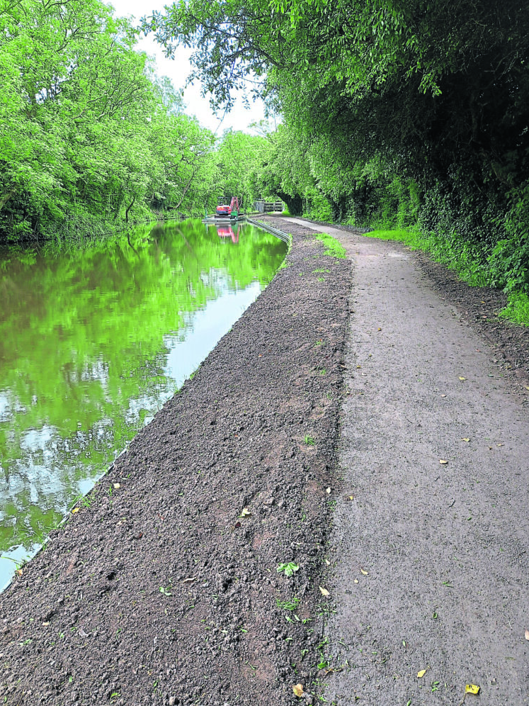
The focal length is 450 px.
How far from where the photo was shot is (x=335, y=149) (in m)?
14.3

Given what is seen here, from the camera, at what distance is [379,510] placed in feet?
10.8

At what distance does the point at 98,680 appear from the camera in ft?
7.13

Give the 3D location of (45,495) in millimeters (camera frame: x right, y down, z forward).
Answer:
(-2021, 1318, 4186)

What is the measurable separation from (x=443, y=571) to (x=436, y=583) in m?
0.12

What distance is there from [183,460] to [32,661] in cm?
200

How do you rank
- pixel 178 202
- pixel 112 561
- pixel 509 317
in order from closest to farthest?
1. pixel 112 561
2. pixel 509 317
3. pixel 178 202

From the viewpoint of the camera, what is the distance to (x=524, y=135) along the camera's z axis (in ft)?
30.4

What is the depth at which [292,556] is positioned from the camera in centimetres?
288

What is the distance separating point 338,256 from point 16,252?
15.9 metres

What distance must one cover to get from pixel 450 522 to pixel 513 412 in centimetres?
200

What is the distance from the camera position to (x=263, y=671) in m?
2.17

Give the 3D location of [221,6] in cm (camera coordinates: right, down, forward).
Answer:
(-93, -744, 981)

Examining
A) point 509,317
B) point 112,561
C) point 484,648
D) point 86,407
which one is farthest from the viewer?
point 509,317

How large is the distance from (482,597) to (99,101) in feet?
114

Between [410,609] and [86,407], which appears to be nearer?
[410,609]

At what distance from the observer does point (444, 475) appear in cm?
365

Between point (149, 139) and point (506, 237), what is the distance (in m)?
40.1

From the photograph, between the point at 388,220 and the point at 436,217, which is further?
the point at 388,220

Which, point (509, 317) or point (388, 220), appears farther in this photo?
point (388, 220)

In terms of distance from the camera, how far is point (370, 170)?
702 inches

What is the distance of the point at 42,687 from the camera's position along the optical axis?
7.12 feet

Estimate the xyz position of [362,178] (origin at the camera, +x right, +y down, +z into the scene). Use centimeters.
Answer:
(521, -924, 2415)
